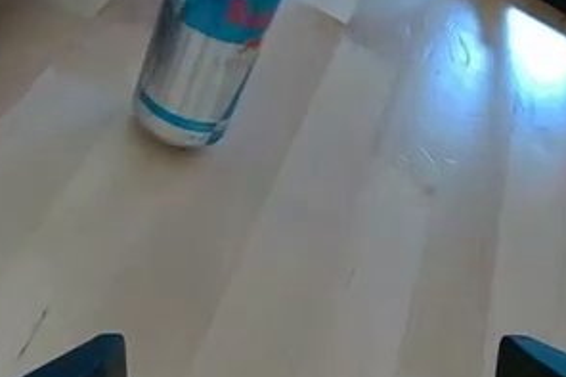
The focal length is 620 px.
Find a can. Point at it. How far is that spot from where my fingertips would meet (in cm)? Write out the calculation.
Where the fingertips would meet: pixel (309, 360), depth ≈ 11.0 cm
Can: pixel (205, 35), depth ≈ 27.4 cm
Forward = object depth - fingertip depth = 27.4 - 11.0 = 16.4 cm
Right of the fingertips ≈ -3.1 cm
Down from the fingertips ≈ -11.5 cm
Total distance = sqrt(forward^2 + right^2 + down^2) = sqrt(16.4^2 + (-3.1)^2 + (-11.5)^2) = 20.3 cm
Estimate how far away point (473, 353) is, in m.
0.33
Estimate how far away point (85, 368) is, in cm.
8.8
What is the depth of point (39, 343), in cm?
25.7
